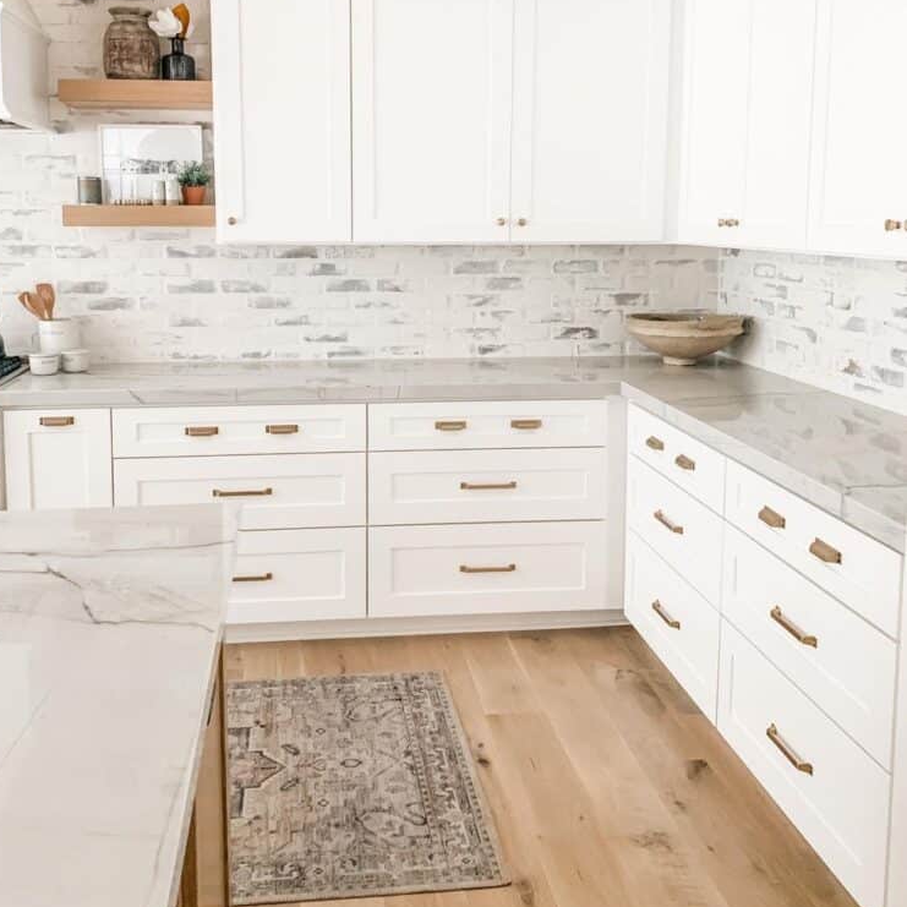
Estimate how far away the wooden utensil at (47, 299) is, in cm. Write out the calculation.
Endpoints: (44, 282), (51, 320)
Real size ≈ 13.3 cm
Size in pixels = √((51 - 44)² + (320 - 282)²) = 39 px
Focal length ≈ 1020 px
Depth = focal length × real size / size in pixels = 1020 × 13.3 / 39 = 347.8 cm
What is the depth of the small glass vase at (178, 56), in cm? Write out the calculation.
Endpoints: (178, 36), (178, 80)
Real size ≈ 14.9 cm
Size in pixels = 80 - 36 = 44 px
Depth = focal length × real size / size in pixels = 1020 × 14.9 / 44 = 345.4 cm
